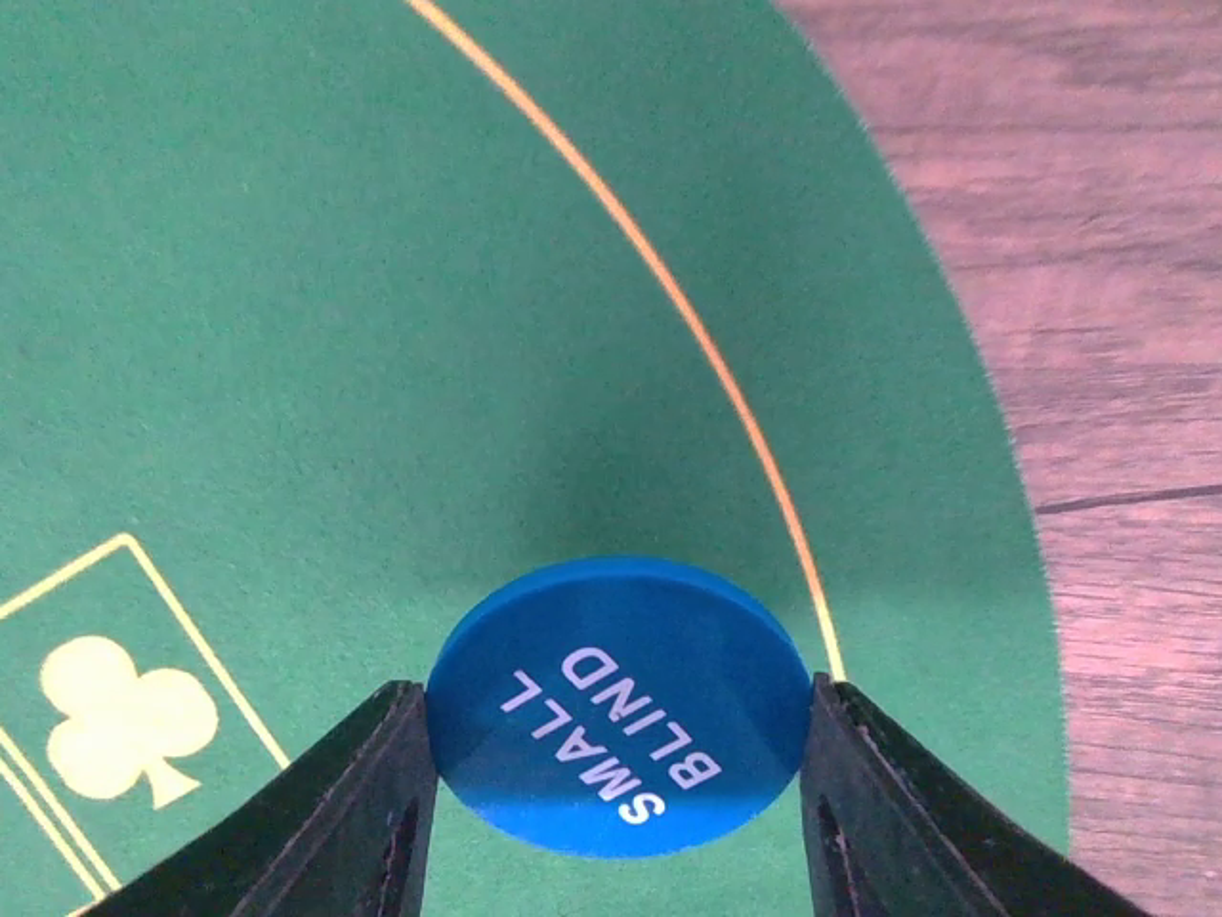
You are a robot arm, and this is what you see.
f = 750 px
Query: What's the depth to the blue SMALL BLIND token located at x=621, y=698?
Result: It's 90 mm away.
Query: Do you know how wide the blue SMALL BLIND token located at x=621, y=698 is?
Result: About 47 mm across.
